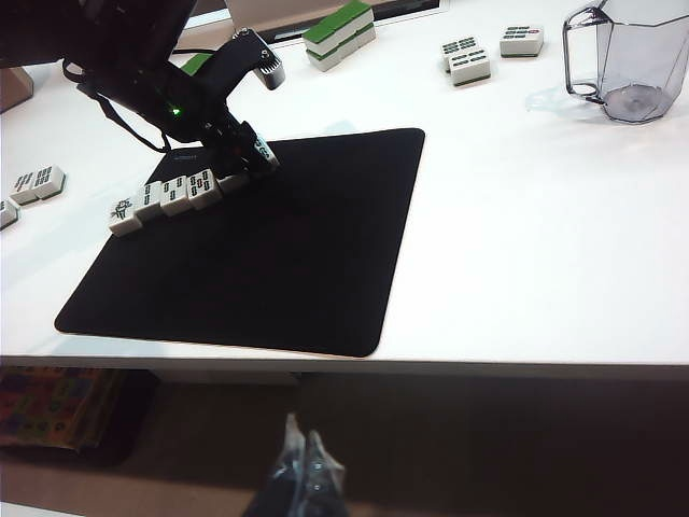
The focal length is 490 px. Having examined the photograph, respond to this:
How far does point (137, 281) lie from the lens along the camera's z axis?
1.742ft

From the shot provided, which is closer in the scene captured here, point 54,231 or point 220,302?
point 220,302

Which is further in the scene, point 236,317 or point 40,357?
point 40,357

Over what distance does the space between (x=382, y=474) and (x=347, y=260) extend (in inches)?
30.72

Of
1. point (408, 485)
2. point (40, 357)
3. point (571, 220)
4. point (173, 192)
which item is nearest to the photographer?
point (571, 220)

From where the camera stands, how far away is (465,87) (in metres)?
0.584

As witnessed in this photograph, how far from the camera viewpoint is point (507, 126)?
519 millimetres

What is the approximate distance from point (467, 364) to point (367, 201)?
0.205 meters

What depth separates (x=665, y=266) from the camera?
37.0cm

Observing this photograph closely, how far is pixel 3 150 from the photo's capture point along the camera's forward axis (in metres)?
0.855

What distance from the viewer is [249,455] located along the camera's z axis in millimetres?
1189

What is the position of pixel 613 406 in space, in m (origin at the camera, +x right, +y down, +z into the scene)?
(0.553, 0.316, 1.037)

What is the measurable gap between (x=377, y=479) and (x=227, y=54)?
3.028ft

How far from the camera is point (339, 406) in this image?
47.43 inches

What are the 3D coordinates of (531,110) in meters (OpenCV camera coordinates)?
(0.192, -0.156, 0.523)

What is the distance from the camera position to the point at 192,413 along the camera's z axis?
4.293 feet

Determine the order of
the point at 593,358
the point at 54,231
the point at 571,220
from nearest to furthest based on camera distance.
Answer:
1. the point at 593,358
2. the point at 571,220
3. the point at 54,231

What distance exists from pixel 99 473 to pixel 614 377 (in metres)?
1.336

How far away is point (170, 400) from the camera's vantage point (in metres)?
1.352

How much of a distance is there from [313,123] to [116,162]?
0.998 ft

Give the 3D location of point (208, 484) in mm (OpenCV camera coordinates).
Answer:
(-339, 541, 1172)

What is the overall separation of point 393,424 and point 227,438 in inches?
16.67

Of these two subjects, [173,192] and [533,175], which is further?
[173,192]
